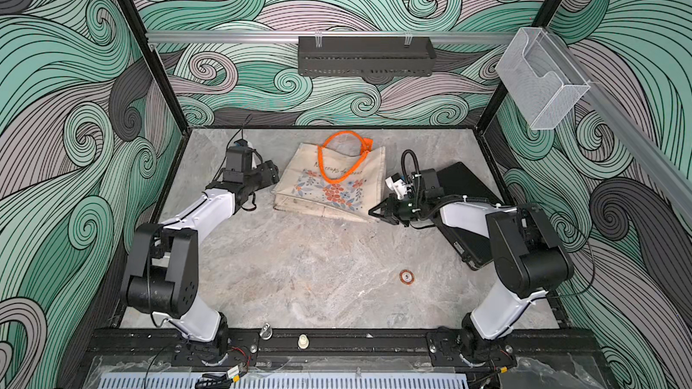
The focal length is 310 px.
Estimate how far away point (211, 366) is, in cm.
71.8
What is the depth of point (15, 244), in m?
0.583
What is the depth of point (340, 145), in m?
1.186
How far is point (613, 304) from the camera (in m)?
0.725
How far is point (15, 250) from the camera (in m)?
0.580
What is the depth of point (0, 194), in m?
0.554
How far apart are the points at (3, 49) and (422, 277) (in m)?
1.044
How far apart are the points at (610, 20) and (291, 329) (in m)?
1.063
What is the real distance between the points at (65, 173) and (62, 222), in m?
0.106
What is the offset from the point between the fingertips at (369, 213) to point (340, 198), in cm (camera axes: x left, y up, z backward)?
8.4, 3.6, -4.9
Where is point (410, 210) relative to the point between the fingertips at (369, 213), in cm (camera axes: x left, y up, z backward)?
-9.1, 2.9, 10.7
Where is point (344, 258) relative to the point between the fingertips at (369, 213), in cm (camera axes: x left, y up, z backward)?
7.8, -12.5, 2.9
